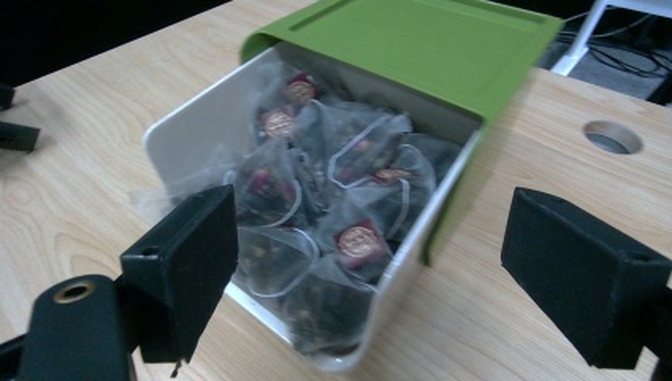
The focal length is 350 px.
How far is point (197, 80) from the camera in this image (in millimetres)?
402

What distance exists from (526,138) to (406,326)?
8.82 inches

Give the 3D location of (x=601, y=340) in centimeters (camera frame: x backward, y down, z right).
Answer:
(-6.6, 2.9, 5.1)

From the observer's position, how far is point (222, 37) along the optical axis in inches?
18.68

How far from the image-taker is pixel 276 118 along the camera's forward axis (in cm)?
20.3

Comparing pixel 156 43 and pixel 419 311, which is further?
pixel 156 43

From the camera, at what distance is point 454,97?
0.500 ft

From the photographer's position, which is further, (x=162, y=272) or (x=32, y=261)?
(x=32, y=261)

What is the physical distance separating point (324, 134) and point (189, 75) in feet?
0.97

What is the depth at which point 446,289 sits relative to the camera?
0.23 metres

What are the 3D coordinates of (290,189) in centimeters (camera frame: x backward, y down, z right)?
(-18.0, 0.0, -2.3)

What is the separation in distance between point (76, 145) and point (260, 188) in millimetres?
266

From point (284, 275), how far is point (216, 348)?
0.285 ft

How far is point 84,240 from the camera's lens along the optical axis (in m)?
0.26

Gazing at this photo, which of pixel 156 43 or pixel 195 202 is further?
pixel 156 43

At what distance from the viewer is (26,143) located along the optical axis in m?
0.31

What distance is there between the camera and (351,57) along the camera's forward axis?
0.578ft
